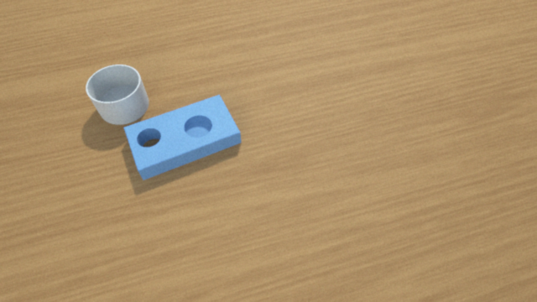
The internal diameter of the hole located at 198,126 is 22 mm.
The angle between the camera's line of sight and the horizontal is 56 deg.
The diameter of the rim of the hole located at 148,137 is 18 mm.
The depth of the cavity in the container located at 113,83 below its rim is 22 mm.
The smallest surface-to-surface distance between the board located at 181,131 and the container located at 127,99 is 14 mm.
